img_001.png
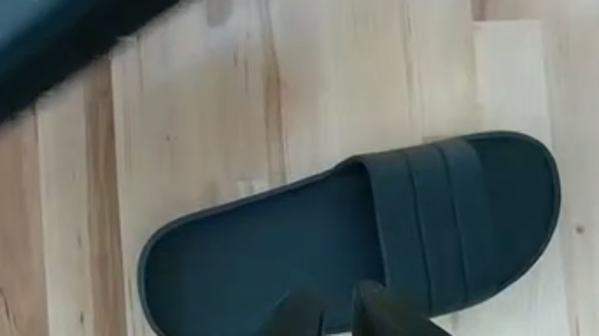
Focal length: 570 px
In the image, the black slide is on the right.
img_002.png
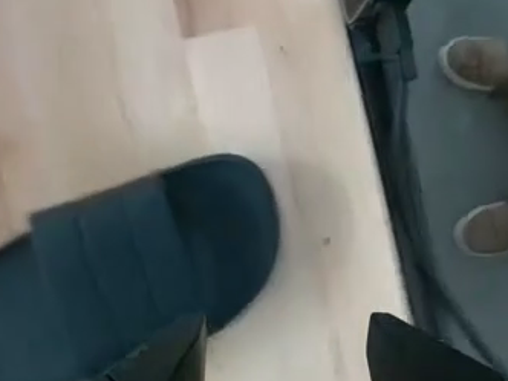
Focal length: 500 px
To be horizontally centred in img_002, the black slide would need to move right.
